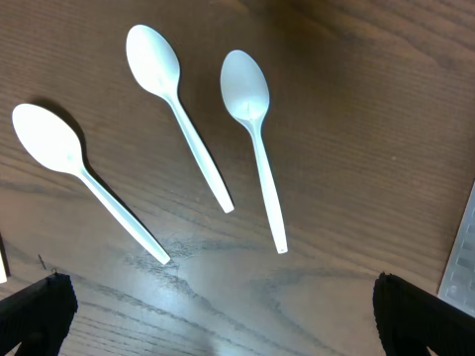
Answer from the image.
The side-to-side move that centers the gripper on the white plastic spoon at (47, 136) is 13.8 cm left.
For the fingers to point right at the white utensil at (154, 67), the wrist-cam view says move up.
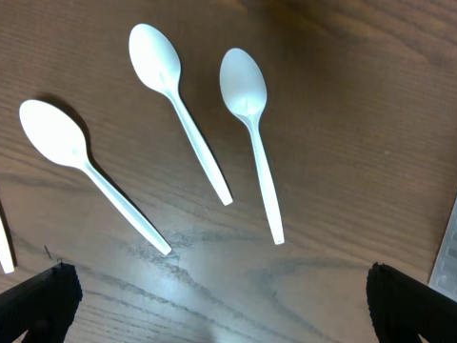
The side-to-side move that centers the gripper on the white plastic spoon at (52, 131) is 13.8 cm left.
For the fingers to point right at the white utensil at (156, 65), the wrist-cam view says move up.
